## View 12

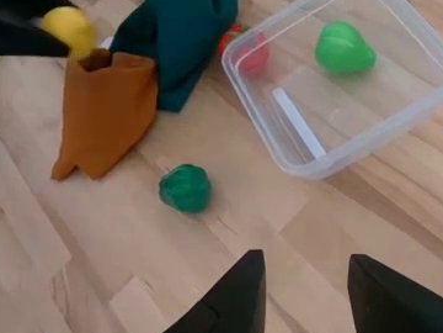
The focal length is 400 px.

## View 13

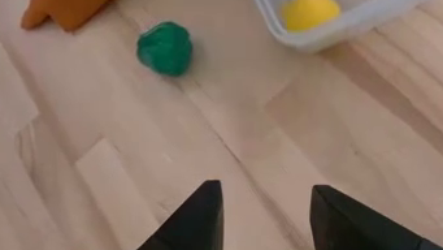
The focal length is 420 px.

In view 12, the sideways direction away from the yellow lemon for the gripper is right.
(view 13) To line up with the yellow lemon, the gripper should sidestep right.
